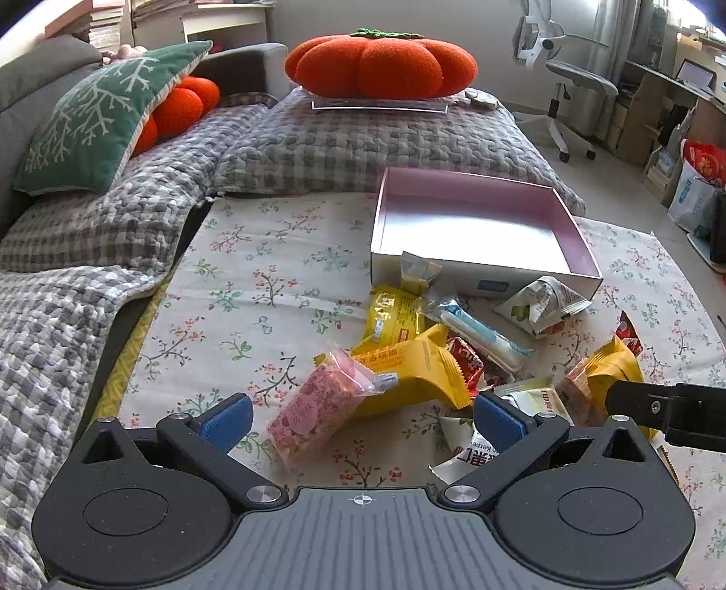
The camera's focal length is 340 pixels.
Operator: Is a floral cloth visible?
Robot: yes
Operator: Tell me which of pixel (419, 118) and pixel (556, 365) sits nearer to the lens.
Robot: pixel (556, 365)
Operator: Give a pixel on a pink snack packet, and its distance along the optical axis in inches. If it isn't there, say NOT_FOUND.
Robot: (317, 408), 8.3 in
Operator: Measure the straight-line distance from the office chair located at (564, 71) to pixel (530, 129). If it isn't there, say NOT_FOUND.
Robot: 17.3 in
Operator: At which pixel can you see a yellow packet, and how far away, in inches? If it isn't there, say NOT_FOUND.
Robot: (408, 368), 8.8 in
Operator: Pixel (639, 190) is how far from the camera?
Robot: 50.4 in
